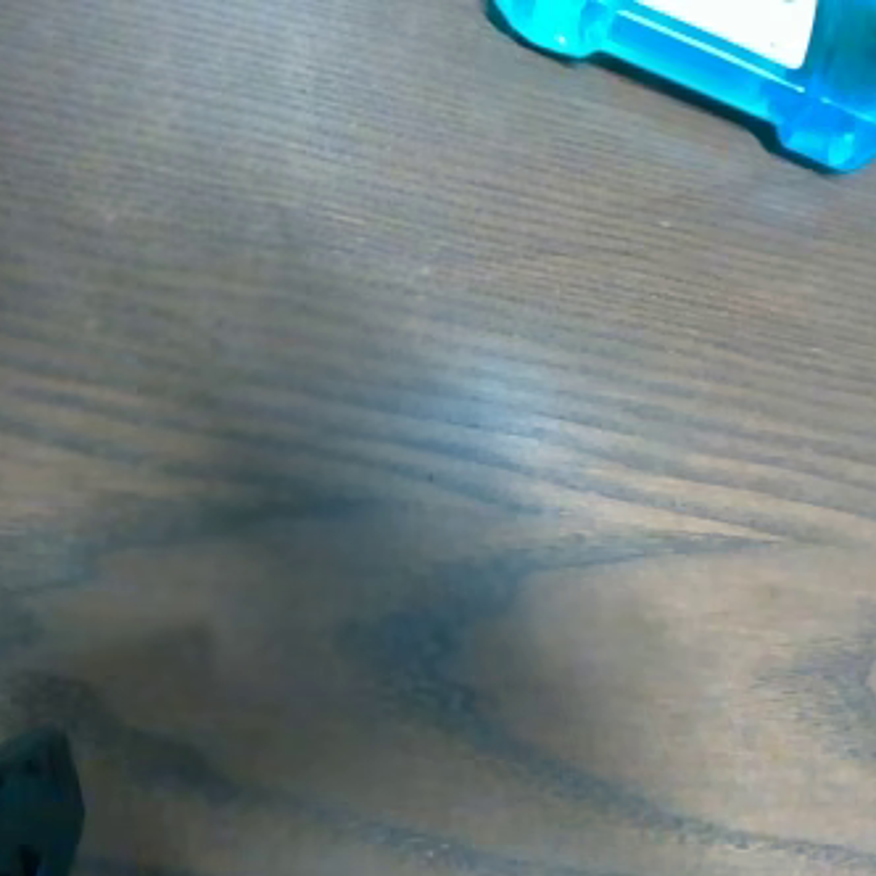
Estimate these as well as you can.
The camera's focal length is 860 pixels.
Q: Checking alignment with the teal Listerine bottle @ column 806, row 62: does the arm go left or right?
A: Right
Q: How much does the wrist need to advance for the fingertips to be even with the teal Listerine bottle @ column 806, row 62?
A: Approx. 8.2 inches
